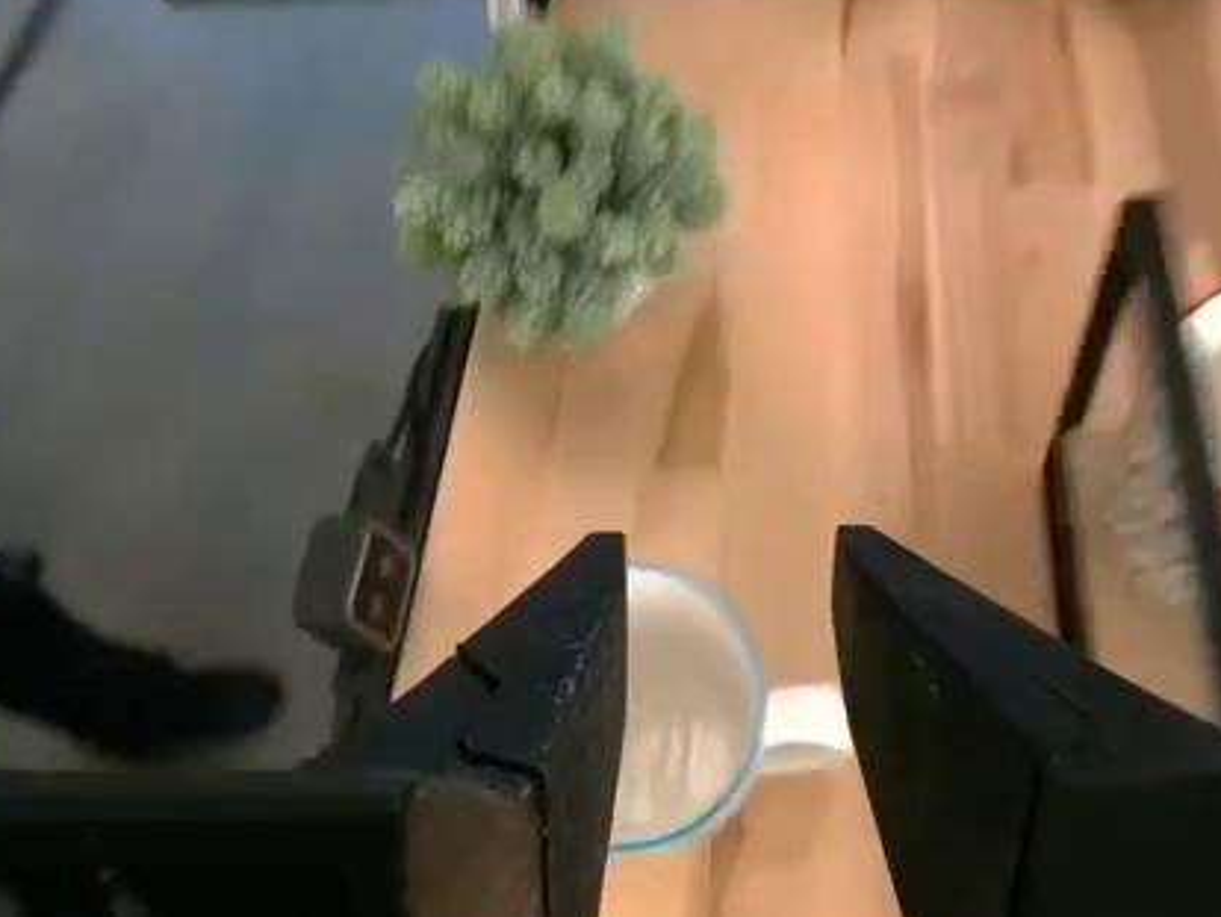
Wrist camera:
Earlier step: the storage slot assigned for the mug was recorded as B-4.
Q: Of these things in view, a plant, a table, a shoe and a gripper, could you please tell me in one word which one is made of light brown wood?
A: Table
Q: Estimate how far from the lens the green spiky plant ball at (558, 169) is. [inches] Answer in JSON.
A: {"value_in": 14.9}
Q: Measure the width of the green spiky plant ball at (558, 169) from the image. [inches] Answer in JSON.
A: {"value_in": 5.0}
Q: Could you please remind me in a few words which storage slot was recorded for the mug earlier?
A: Slot B-4
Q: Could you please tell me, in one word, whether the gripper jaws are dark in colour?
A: Yes
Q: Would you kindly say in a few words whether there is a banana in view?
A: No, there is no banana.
